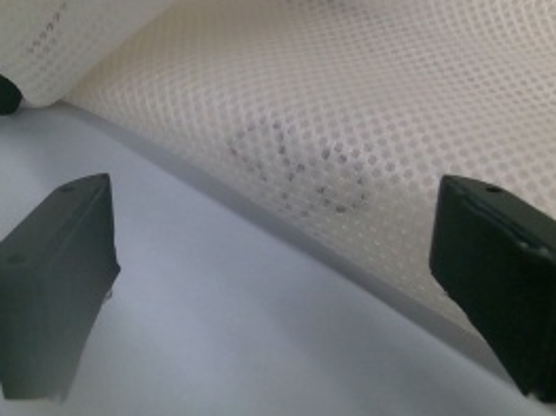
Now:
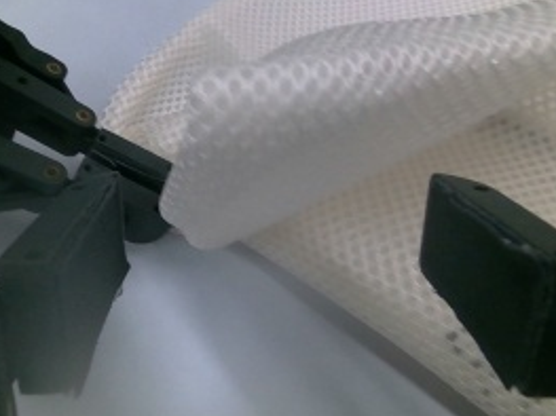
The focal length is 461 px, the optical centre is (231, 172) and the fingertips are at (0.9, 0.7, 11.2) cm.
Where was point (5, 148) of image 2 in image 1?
out of view
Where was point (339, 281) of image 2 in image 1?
[176, 136]
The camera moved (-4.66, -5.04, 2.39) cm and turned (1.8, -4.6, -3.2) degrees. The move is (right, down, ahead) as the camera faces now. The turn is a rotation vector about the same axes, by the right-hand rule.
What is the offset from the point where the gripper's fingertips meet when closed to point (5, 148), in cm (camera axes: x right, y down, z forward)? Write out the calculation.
Match in image 1: out of view, so can't triangulate
Estimated depth ≈ 15.4 cm
Right of the camera = (x − centre x) × depth / focal length = (5 − 231) × 15.4 / 461 = -7.5 cm
Down from the camera = (y − centre y) × depth / focal length = (148 − 172) × 15.4 / 461 = -0.8 cm
Offset = (right, down, depth) − fingertips = (-7.5, -0.8, 15.4) − (0.9, 0.7, 11.2) = (-8.4, -1.5, 4.2) cm
If I closed now, would that point be between the fingertips? no
